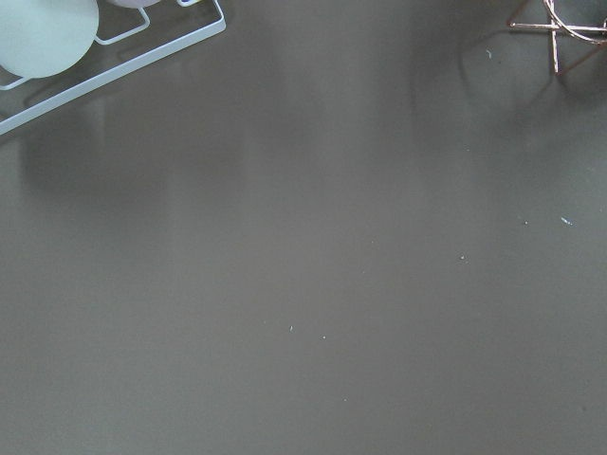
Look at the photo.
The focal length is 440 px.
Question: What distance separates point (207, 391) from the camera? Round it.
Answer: 14 in

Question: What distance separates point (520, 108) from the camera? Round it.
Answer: 15 in

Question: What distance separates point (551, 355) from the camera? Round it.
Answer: 14 in

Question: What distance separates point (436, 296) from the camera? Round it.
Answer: 14 in

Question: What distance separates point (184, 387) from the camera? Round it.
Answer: 14 in

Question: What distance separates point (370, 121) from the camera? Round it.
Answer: 15 in

